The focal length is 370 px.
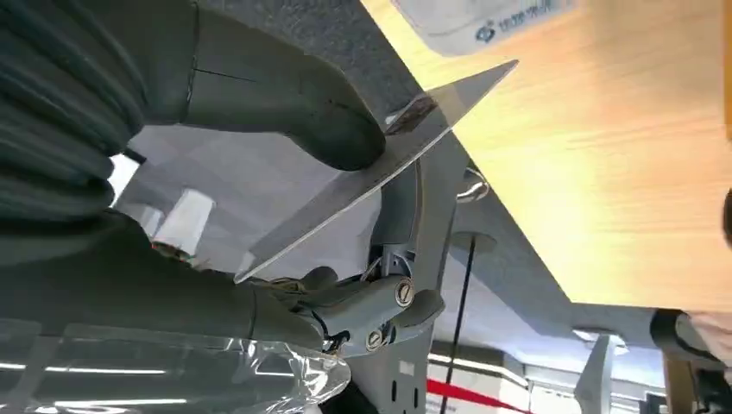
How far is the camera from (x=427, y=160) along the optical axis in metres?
1.203

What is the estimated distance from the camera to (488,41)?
183mm

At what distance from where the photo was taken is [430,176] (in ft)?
3.978

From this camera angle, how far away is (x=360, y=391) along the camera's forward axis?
91.7 centimetres

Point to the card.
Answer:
[379,168]

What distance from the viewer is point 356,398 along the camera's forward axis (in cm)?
89.1

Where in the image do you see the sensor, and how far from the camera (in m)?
(484, 17), 0.171 m
